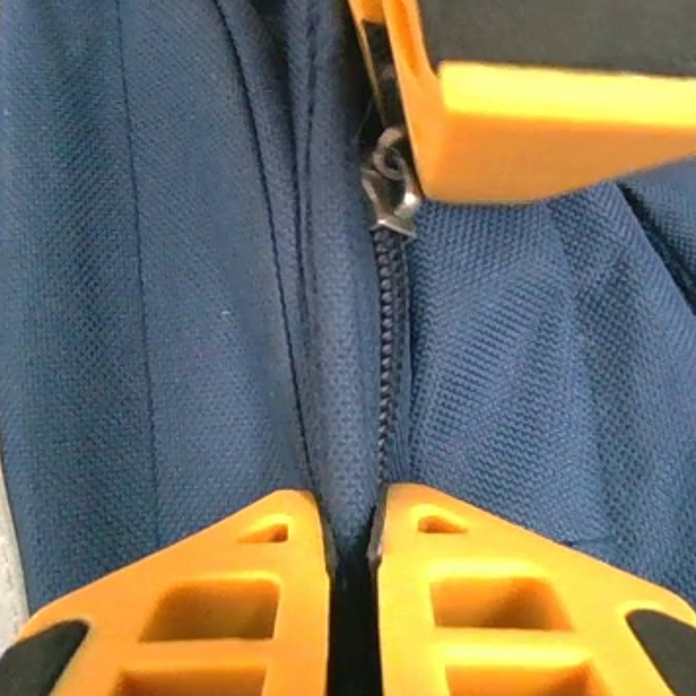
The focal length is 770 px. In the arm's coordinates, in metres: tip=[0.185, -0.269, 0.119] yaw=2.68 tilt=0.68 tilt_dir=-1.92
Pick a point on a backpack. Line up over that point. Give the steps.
Backpack: at (69, 293)
Where the gripper would land: (369, 518)
Error right in the image ≈ -0.046 m
Error up in the image ≈ 0.032 m
Image right, in the arm's axes = (cos(yaw), sin(yaw)) = (cos(2.68), sin(2.68)) = (-0.895, 0.445)
Image up, in the arm's axes = (-sin(yaw), cos(yaw)) = (-0.445, -0.895)
Move = error right · image right + error up · image up = -0.046 · (-0.895, 0.445) + 0.032 · (-0.445, -0.895) = (0.027, -0.049) m
New position = tip + move = (0.185, -0.269) + (0.027, -0.049) = (0.212, -0.318) m
Length of the move = √(0.027² + (-0.049)²) = 0.056 m
Lined up before moving (within 0.02 m)? 0.056 ≥ 0.02, so no
